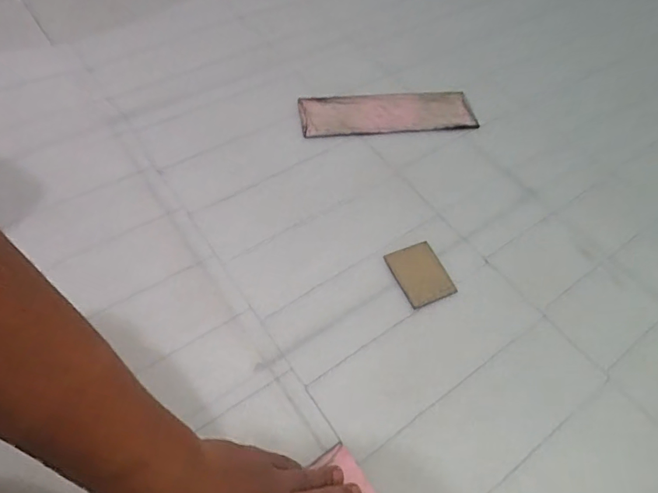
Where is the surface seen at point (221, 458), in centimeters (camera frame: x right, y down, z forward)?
(-7.0, 13.7, 29.1)

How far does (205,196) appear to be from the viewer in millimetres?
545

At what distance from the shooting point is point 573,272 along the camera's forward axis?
514 mm

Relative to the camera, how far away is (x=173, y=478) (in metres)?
0.251

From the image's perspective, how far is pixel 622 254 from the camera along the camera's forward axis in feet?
1.751

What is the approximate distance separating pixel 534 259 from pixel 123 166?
0.511m

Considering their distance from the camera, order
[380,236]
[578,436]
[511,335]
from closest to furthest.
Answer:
[578,436]
[511,335]
[380,236]

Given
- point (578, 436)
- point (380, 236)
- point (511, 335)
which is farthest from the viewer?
point (380, 236)

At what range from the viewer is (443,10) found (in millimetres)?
744

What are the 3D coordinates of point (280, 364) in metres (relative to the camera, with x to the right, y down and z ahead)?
(-0.047, 0.114, 0.435)

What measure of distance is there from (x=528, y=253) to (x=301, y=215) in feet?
0.896

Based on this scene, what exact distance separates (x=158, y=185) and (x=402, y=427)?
387mm

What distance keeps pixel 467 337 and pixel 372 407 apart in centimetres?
12.5

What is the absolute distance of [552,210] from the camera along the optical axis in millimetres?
566

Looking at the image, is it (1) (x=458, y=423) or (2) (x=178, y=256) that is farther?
(2) (x=178, y=256)

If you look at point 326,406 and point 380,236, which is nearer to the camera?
point 326,406

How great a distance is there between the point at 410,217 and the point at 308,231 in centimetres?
12.4

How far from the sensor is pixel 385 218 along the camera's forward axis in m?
0.544

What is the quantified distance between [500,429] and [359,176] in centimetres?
33.1

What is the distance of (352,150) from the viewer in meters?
0.607

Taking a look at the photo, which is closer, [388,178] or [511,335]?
[511,335]

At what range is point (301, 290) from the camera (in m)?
0.483

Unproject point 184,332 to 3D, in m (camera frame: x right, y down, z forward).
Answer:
(-0.143, 0.085, 0.445)
